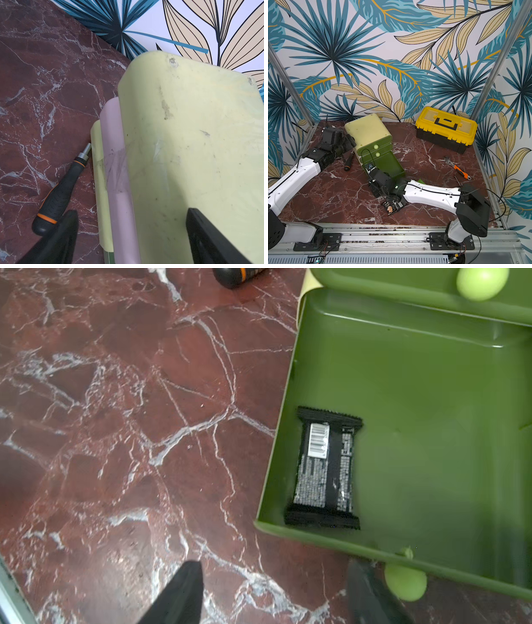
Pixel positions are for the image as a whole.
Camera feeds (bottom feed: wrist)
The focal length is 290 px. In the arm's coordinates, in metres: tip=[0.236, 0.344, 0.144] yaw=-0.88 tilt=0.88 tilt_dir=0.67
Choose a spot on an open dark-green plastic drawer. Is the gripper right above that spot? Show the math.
Open dark-green plastic drawer: pixel (468, 424)
Going straight down, the gripper lands at: (270, 558)
Error right in the image ~ 0.169 m
Error up in the image ~ 0.098 m
Image right, in the arm's axes = (cos(yaw), sin(yaw)) = (cos(-0.88), sin(-0.88)) = (0.637, -0.771)
Image up, in the arm's axes = (-sin(yaw), cos(yaw)) = (0.771, 0.637)
Move = error right * image right + error up * image up = 0.169 * (0.637, -0.771) + 0.098 * (0.771, 0.637) = (0.183, -0.068) m
New position = tip + move = (0.236, 0.344) + (0.183, -0.068) = (0.419, 0.276) m
Length of the move = sqrt(0.183**2 + (-0.068)**2) = 0.195 m
Lined up (within 0.02 m)? 0.195 >= 0.02, so no
